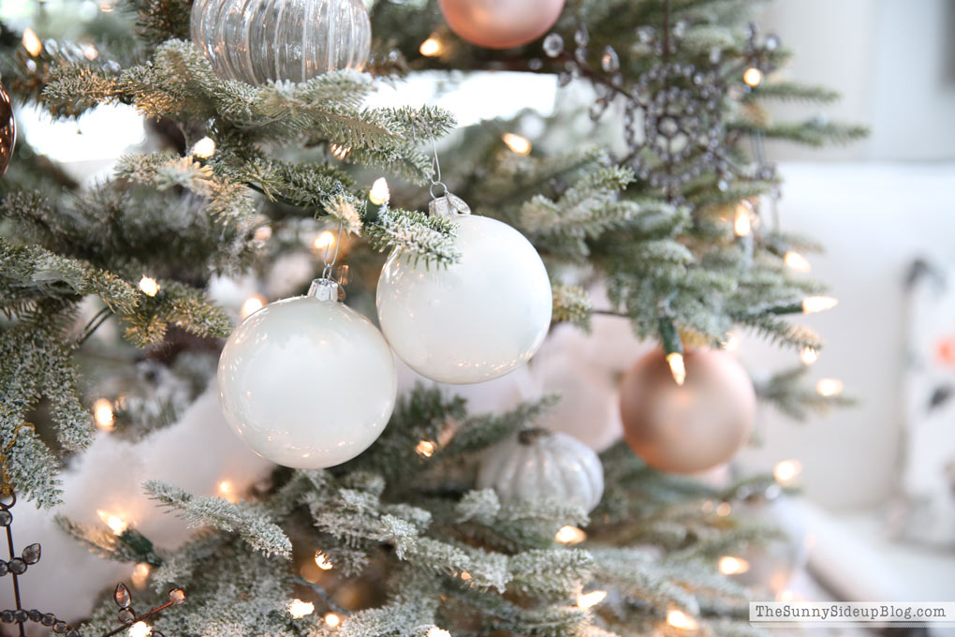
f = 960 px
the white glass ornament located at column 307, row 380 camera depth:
406 millimeters
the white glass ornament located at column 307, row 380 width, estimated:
76 millimeters
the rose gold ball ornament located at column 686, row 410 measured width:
84 millimeters
